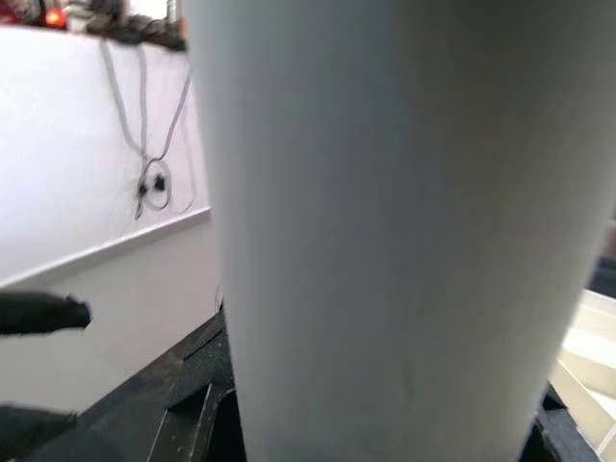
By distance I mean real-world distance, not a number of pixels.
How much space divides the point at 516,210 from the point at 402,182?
1.4 cm

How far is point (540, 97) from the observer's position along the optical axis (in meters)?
0.04

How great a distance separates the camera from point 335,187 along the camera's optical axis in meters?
0.05

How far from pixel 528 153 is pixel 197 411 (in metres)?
0.06

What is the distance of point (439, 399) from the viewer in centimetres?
5.7

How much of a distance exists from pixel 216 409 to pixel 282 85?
53 millimetres

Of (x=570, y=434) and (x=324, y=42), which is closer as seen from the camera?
(x=324, y=42)

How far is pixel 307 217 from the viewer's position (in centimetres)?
5.0

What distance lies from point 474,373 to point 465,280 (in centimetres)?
1.6

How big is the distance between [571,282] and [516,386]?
18mm

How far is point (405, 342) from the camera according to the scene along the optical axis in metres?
0.05

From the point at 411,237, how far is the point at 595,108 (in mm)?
25

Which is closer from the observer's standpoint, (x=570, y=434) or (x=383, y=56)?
(x=383, y=56)

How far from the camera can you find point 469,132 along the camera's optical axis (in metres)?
0.04

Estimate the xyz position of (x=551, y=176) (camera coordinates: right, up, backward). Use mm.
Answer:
(29, 6, -46)

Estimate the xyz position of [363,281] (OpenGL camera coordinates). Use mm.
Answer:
(7, -7, -51)

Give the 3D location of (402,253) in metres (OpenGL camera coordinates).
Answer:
(0.012, -0.003, -0.049)

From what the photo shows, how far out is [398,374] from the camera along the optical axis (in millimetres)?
56

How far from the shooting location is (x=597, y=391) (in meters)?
0.35

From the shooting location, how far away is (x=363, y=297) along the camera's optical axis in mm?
52
